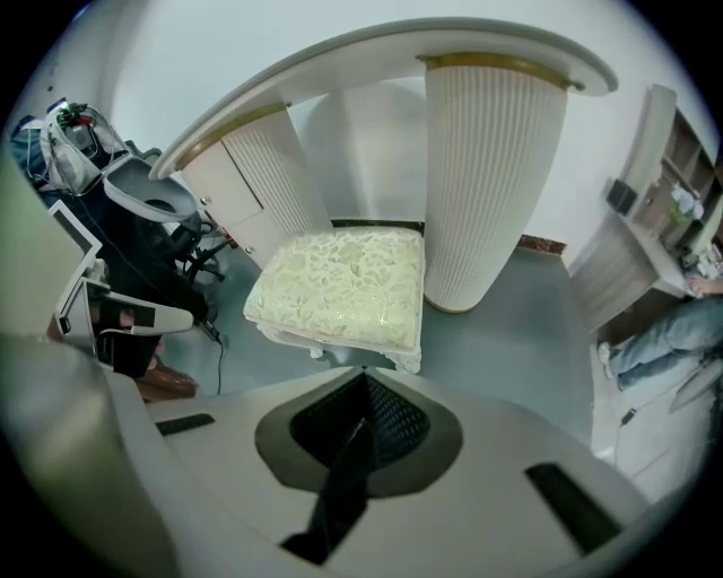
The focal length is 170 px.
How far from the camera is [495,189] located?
0.574 feet

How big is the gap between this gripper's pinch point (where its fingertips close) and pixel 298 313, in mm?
200

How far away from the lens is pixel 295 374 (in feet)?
2.06

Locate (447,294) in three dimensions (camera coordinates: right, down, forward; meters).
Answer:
(0.234, 0.021, 0.441)

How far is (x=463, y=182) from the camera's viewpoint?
202mm

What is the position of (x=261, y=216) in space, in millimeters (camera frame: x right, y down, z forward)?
(-256, -178, 377)

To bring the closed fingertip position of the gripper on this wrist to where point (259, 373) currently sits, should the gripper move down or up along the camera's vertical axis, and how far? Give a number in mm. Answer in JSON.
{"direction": "down", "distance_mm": 339}

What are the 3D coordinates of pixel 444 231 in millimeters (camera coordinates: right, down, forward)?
(157, -105, 303)

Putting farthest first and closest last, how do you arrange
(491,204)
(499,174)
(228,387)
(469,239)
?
(228,387), (469,239), (491,204), (499,174)

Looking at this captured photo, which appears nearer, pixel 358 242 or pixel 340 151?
pixel 358 242

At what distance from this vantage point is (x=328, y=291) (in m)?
0.28

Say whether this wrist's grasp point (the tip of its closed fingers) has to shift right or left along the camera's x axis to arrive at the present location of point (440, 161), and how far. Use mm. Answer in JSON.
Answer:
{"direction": "right", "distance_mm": 128}

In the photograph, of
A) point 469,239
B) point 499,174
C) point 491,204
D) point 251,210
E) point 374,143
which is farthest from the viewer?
point 374,143

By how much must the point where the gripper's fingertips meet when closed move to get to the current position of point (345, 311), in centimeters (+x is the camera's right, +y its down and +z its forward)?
(-2.1, -1.5, 15.3)

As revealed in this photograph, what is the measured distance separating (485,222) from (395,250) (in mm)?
155

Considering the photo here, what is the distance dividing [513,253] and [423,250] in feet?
2.47

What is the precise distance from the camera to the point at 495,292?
62.5 centimetres

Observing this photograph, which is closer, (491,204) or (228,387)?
(491,204)

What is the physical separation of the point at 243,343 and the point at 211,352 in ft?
0.82

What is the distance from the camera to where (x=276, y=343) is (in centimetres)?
71.2

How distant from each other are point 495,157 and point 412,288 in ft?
0.70

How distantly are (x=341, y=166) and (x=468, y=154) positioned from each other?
0.56 metres

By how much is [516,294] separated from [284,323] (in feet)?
2.87

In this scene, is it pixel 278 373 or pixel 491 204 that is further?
pixel 278 373

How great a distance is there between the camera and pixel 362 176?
60.5 cm

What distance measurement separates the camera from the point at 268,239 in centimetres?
42.6

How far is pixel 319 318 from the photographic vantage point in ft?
0.87
